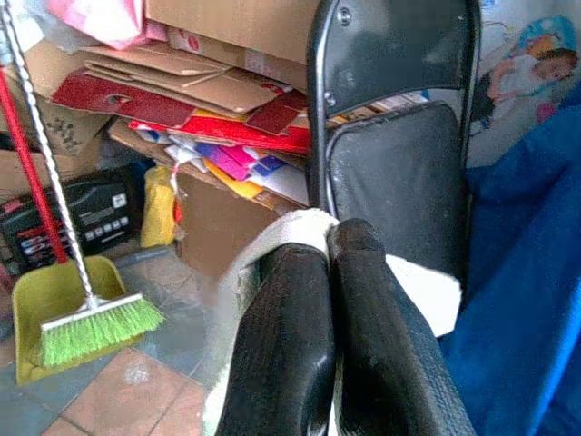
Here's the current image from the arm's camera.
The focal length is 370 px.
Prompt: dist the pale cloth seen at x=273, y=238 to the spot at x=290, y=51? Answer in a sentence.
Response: The distance is about 555 millimetres.

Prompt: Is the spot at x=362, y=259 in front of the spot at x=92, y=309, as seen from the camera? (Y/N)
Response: Y

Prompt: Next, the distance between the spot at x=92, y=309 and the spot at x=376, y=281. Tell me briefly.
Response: Close to 939 millimetres.

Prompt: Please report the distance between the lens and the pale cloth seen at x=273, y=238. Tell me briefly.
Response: 88 millimetres.

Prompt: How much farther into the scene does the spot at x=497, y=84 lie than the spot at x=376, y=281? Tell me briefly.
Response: About 767 millimetres further away.

